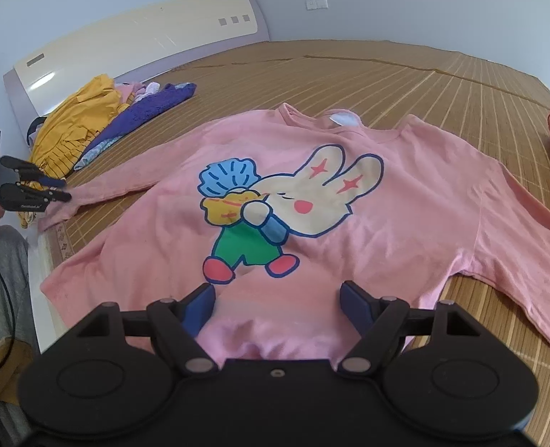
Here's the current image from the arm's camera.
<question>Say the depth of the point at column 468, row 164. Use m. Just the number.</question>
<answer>0.200</answer>
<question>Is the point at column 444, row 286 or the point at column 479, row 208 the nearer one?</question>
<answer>point at column 444, row 286</answer>
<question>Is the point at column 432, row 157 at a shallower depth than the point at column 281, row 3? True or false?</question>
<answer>True.</answer>
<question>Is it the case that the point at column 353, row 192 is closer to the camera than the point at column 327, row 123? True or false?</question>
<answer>True.</answer>
